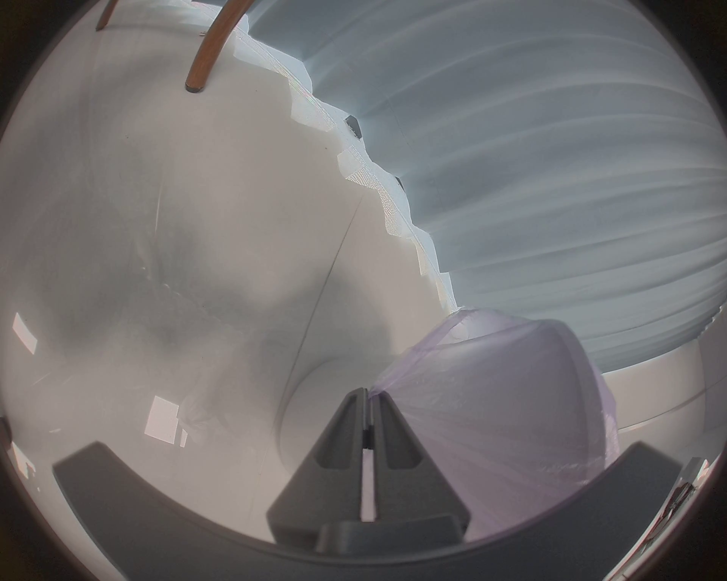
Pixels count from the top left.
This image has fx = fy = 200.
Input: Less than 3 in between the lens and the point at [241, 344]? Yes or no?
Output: no
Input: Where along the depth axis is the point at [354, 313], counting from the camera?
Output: about 11.7 in
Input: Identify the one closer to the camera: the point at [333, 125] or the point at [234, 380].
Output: the point at [234, 380]
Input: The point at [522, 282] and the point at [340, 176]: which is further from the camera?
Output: the point at [522, 282]
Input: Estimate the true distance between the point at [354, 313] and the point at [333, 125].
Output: about 16.3 in
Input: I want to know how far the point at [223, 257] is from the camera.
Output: about 6.4 in
